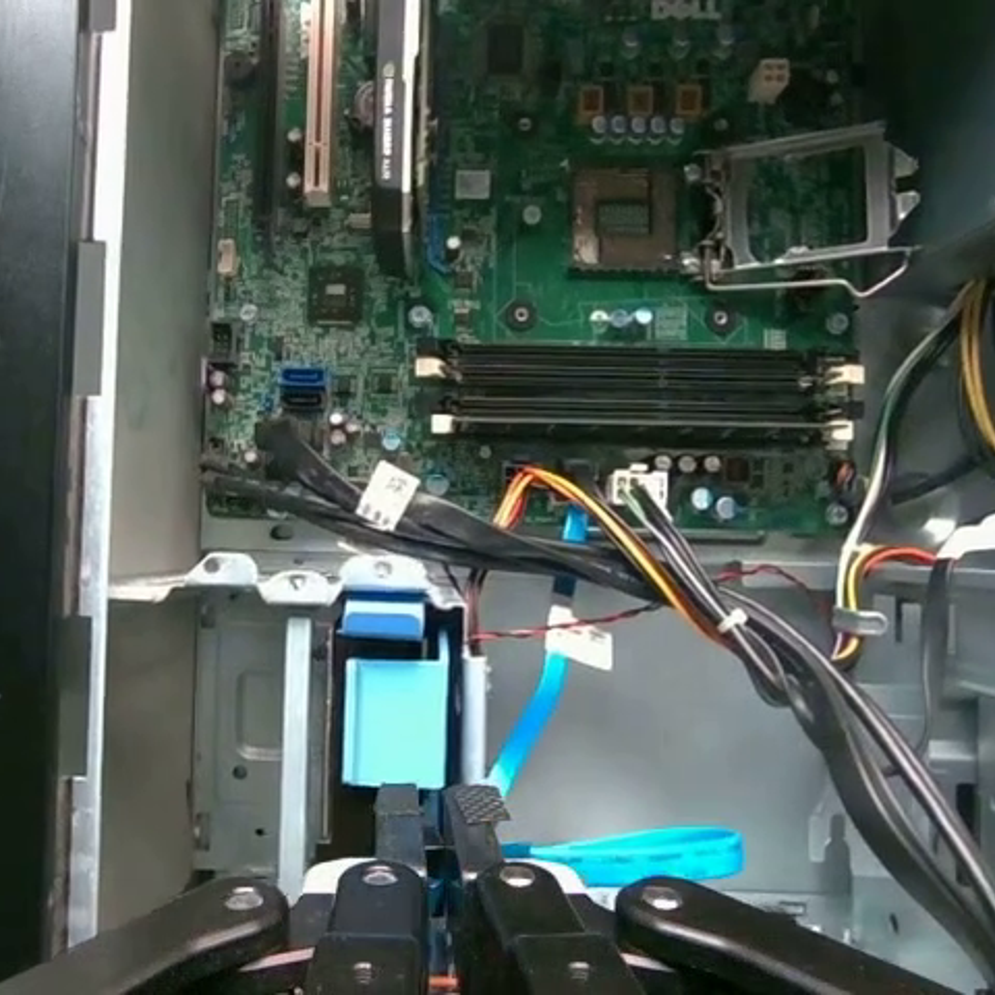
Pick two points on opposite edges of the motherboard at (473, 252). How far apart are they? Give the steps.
Physical span: about 24.0 cm
Edges: (216, 240), (872, 271)
Span in pixels = sqrt((872 - 216)^2 + (271 - 240)^2) = 657 px
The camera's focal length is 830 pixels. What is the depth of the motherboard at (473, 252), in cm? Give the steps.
Distance from the camera = focal length * physical span / span in pixels = 830 * 24.0 / 657 = 30.3 cm
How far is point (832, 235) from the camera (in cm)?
29.9
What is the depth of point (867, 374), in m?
0.31
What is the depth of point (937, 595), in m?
0.24
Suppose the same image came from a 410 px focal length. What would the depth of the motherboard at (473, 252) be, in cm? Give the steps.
Distance from the camera = focal length * physical span / span in pixels = 410 * 24.0 / 657 = 15.0 cm
